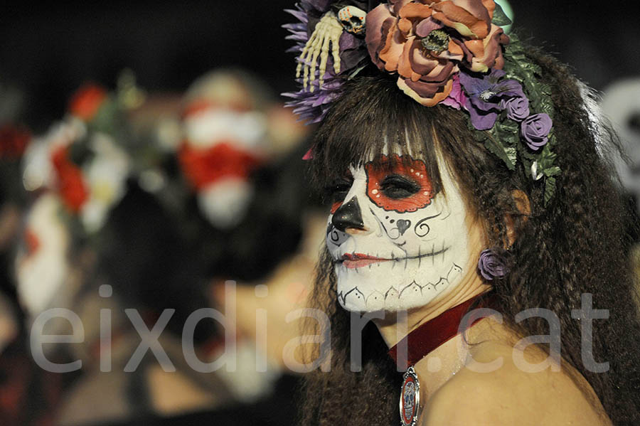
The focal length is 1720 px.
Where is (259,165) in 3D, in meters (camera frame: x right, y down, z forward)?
(-0.32, -0.25, 9.10)

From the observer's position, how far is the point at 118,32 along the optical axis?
9750 millimetres

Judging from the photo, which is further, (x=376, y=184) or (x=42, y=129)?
(x=42, y=129)

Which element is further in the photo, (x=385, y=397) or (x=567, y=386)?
(x=385, y=397)

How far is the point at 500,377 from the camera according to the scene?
3.57 metres

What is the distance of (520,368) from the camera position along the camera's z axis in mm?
3652

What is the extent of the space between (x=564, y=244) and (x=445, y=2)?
2.18ft

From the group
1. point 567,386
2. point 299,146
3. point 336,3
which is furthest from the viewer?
point 299,146

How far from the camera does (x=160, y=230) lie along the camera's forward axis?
9.38 meters

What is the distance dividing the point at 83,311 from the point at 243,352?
110 centimetres

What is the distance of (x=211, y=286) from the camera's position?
9078 mm

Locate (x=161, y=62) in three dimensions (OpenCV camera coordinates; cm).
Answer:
(-88, -83, 955)

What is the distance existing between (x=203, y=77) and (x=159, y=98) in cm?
36

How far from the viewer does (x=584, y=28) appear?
24.8 ft

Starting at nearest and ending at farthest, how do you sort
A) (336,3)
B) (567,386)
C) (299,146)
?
(567,386), (336,3), (299,146)

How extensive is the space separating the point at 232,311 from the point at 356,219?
513 centimetres

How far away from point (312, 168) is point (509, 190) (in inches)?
27.9

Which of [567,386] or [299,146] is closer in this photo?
[567,386]

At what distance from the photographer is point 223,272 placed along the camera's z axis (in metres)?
9.06

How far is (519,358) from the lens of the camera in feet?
12.3

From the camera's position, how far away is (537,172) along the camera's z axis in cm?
400

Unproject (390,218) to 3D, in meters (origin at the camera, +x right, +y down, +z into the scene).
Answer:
(0.16, 0.01, 4.00)

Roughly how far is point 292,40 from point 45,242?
2.28 m
